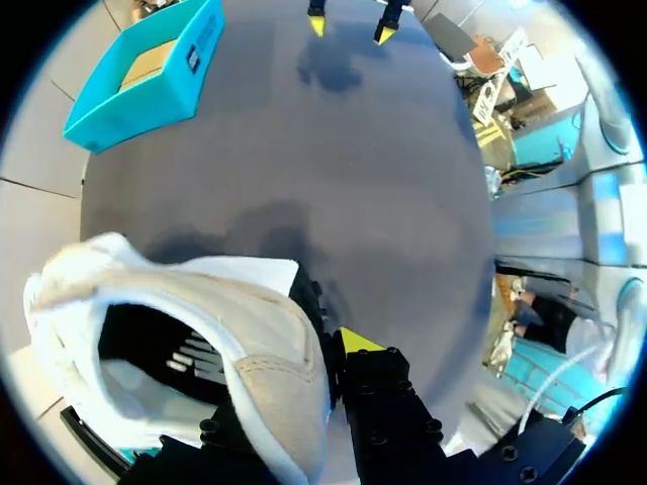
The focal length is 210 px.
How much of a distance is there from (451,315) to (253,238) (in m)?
0.410

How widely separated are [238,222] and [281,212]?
0.069 metres

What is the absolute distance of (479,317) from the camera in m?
0.389

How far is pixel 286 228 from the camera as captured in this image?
32.0 centimetres

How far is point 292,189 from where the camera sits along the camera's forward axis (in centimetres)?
32.0

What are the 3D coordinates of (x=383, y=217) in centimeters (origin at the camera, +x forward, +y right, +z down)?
(34.5, 10.3, -5.0)

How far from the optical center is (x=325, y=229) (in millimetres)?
329

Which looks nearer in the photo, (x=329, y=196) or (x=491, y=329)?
(x=329, y=196)

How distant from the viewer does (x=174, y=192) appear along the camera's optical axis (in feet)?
0.946

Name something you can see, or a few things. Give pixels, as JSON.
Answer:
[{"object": "white canvas sneaker", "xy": [203, 334]}]

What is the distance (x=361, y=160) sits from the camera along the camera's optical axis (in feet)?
1.108

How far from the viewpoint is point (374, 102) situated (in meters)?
0.342

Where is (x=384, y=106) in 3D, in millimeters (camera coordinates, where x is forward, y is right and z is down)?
(346, 125, -281)

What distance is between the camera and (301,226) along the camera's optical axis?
323mm

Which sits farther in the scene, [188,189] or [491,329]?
[491,329]

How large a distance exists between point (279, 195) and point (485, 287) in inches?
19.25

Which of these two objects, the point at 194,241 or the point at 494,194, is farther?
the point at 494,194

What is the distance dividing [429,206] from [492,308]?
1.705 meters
